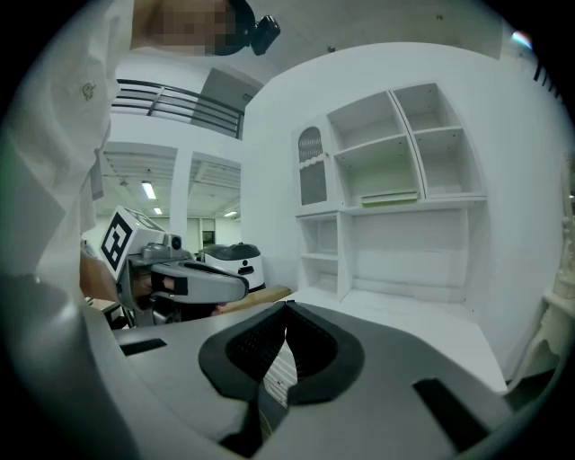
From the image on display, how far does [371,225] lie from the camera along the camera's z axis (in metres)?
0.762

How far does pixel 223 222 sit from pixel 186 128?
3.714 metres

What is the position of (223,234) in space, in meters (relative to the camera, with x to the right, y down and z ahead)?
(-2.348, 0.137, 4.716)

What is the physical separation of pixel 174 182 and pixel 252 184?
1011mm

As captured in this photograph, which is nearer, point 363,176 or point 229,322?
point 229,322

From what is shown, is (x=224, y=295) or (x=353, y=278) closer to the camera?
(x=224, y=295)

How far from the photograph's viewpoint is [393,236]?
668 mm

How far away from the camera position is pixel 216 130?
6.289 feet

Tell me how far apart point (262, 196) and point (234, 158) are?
3.320 feet

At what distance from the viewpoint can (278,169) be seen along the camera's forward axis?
1.367 metres

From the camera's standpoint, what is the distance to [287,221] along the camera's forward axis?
4.194 feet

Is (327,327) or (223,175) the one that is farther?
(223,175)

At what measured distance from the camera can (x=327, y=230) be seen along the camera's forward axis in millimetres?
967

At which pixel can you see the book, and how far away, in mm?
[391, 197], 478 mm

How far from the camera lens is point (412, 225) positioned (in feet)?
1.949

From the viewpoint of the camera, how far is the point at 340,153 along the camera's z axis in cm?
64.6

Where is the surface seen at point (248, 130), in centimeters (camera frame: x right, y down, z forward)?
(-63.2, -162.5, 188.1)

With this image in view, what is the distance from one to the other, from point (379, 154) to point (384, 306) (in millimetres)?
807
